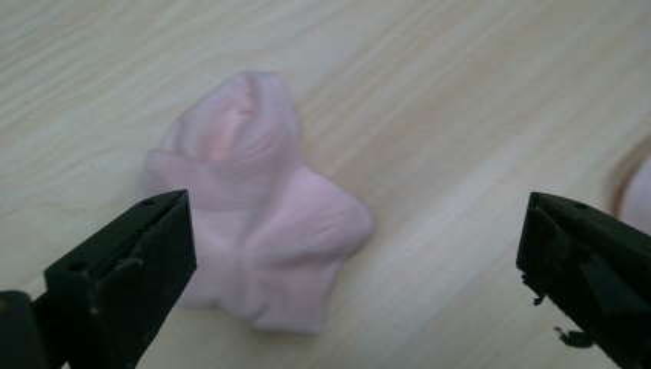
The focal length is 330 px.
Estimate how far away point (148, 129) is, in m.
0.15
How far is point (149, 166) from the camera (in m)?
0.15
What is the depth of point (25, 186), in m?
0.14
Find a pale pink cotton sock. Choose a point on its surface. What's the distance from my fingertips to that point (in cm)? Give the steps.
Where the fingertips would meet: at (354, 206), depth ~ 11.4 cm
Pale pink cotton sock: at (281, 225), depth ~ 15.1 cm
Ahead = object depth - fingertip depth = 15.1 - 11.4 = 3.7 cm
Right of the fingertips ~ -2.9 cm
Down from the fingertips ~ 1.1 cm
Straight-line distance = sqrt(ahead**2 + right**2 + down**2) = sqrt(3.7**2 + (-2.9)**2 + 1.1**2) = 4.8 cm
